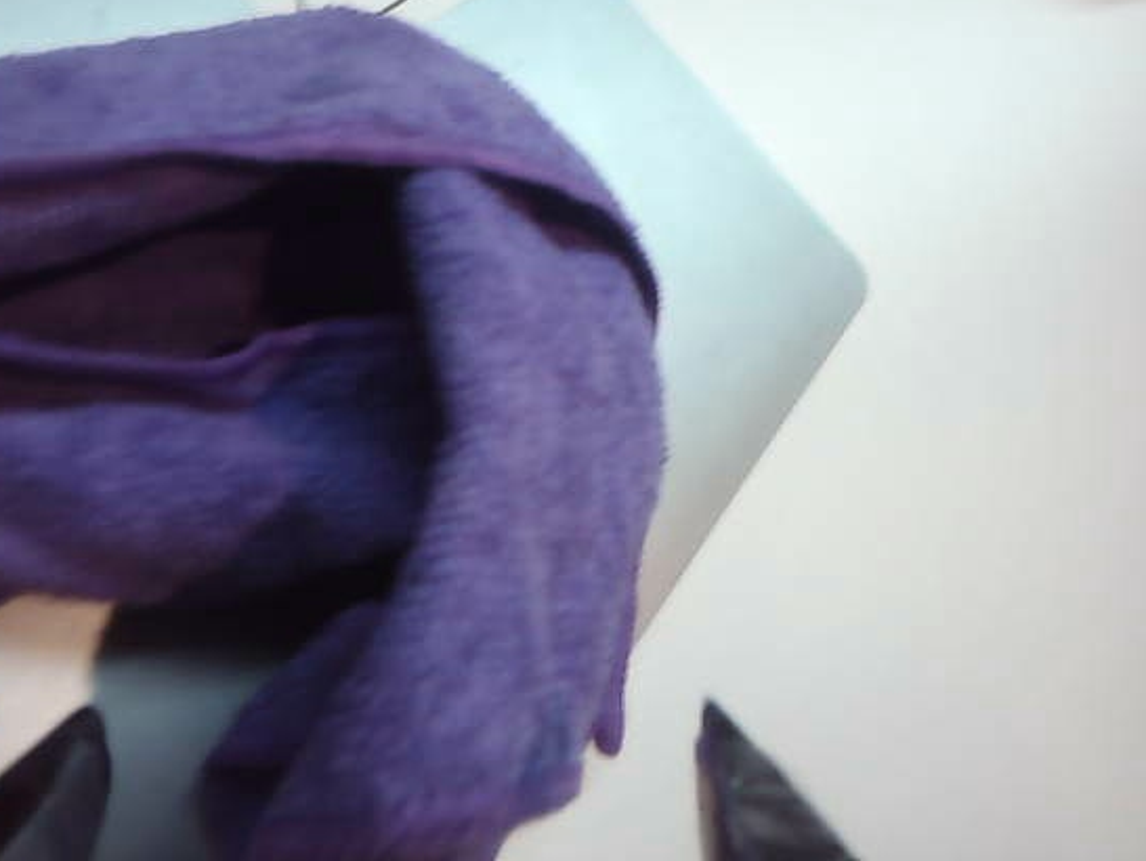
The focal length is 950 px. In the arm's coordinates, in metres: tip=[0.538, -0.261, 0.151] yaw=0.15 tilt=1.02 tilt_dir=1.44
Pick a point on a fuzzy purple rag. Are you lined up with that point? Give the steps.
Fuzzy purple rag: pixel (257, 305)
Going straight down, the gripper lands at: (391, 742)
Gap right in the picture ≈ -0.013 m
Gap up in the picture ≈ 0.070 m
Picture right, in the arm's axes = (cos(yaw), sin(yaw)) = (cos(0.15), sin(0.15)) = (0.989, 0.149)
Picture up, in the arm's axes = (-sin(yaw), cos(yaw)) = (-0.149, 0.989)
Move = gap right × picture right + gap up × picture up = -0.013 × (0.989, 0.149) + 0.070 × (-0.149, 0.989) = (-0.023, 0.067) m
New position = tip + move = (0.538, -0.261) + (-0.023, 0.067) = (0.515, -0.194) m
Distance to move = √((-0.023)² + 0.067²) = 0.071 m
Lined up (within 0.02 m)? 0.071 ≥ 0.02, so no
